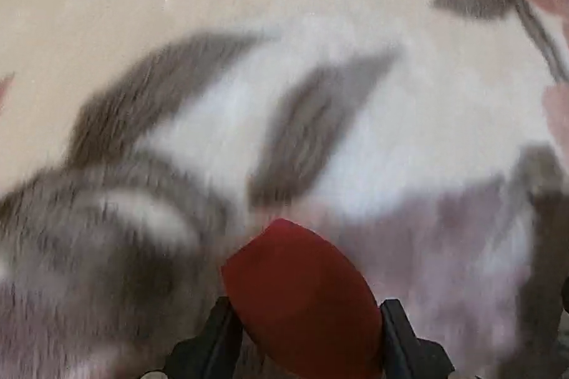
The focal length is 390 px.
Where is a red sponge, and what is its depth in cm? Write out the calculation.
Pixel: (296, 293)
Opposite edges: (264, 351), (359, 272)
Apparent span = √((359 - 264)² + (351 - 272)²) = 124 px
Actual span ≈ 3.5 cm
Depth = focal length × actual span / apparent span = 390 × 3.5 / 124 = 11.0 cm
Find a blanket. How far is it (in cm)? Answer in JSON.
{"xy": [108, 34], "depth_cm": 15.1}
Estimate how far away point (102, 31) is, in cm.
15.2
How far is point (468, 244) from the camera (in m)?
0.161
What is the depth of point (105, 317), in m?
0.120
